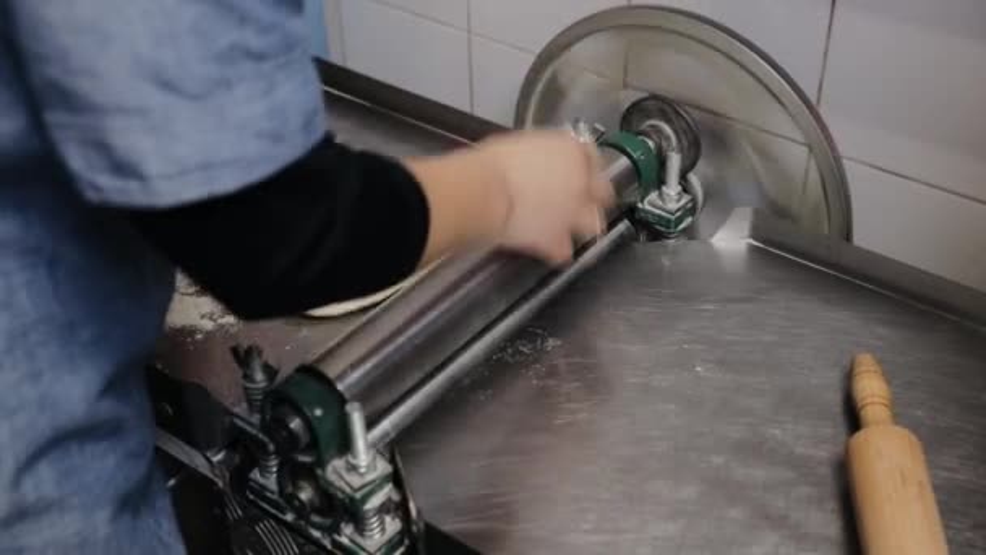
From the camera's viewpoint, the farther of the green metal fitting at <317, 411> and the black sleeve is the green metal fitting.
Checking the spot at pixel <104, 450> against the spot at pixel <973, 211>, the one with less depth is the spot at pixel <104, 450>.
The front-to-back separation from the spot at pixel <94, 7> back to the spot at pixel <68, 239> is 0.20 m.
